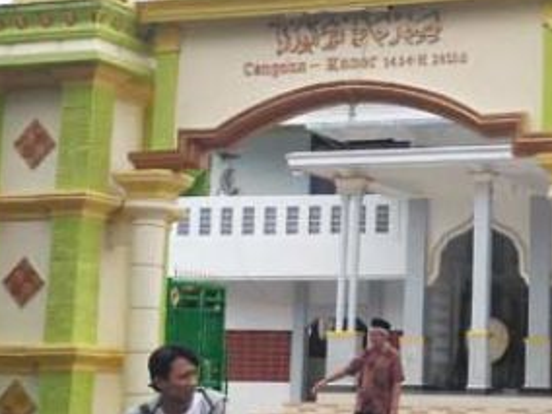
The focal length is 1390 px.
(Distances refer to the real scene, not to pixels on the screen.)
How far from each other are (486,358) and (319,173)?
12.6 feet

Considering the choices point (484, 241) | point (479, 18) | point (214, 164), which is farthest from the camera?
point (214, 164)

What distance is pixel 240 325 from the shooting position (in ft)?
80.5

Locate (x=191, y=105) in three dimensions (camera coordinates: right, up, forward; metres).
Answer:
(-0.58, 0.70, 9.69)

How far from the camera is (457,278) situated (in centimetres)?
2347

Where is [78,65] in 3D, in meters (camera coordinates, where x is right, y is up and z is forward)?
(-1.33, 0.96, 9.50)

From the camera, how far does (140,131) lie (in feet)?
33.0

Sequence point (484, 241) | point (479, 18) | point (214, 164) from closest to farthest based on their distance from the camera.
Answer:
point (479, 18) → point (484, 241) → point (214, 164)

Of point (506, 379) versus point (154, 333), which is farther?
point (506, 379)

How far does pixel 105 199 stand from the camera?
9.58 metres

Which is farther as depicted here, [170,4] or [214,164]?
[214,164]

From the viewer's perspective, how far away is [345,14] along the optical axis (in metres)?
9.14

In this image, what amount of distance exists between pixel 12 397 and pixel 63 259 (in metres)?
1.01

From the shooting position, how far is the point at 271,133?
27003mm

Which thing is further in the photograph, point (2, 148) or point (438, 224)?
point (438, 224)

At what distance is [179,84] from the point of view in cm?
975

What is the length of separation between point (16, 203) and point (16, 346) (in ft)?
3.23

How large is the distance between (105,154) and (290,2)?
166 centimetres

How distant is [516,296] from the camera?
24.0 metres

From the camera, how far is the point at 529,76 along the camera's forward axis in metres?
8.60

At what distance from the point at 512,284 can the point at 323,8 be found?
50.8 ft

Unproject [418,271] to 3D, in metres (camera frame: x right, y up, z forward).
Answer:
(2.28, -1.02, 22.05)

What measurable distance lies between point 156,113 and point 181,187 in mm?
544
